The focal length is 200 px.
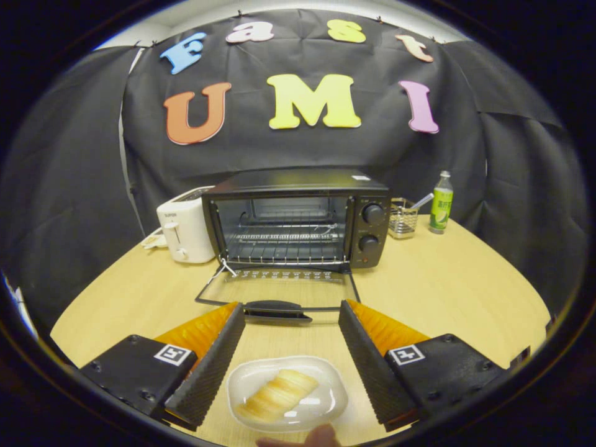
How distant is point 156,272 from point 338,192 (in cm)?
45.7

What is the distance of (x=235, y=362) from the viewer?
19.7 centimetres

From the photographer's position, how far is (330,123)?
2.119 ft

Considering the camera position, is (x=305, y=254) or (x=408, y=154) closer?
(x=305, y=254)

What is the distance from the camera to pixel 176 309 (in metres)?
0.289

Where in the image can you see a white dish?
(326, 397)

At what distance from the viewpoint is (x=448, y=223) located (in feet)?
1.750

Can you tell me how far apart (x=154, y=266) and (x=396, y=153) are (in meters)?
0.888

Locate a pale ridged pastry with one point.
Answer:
[277,393]

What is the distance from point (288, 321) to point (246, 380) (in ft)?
0.385

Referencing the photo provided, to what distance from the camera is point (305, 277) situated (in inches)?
14.74

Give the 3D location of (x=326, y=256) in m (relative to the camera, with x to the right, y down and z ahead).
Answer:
(0.055, 0.070, 0.376)

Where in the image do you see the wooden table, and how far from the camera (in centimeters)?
(450,292), 26.6 centimeters

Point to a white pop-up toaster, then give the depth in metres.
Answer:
[184,231], 0.377 metres

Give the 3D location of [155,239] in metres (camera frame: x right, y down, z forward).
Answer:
(-0.450, 0.052, 0.528)

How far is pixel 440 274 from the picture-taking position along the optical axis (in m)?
0.319

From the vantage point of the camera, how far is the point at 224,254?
36.6cm

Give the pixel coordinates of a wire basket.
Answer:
(403, 218)

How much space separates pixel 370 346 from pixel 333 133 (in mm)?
729

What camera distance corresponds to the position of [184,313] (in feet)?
0.921

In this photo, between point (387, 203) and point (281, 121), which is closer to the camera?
point (387, 203)

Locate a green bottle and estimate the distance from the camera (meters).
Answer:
(441,203), 0.454 meters

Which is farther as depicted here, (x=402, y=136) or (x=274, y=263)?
(x=402, y=136)
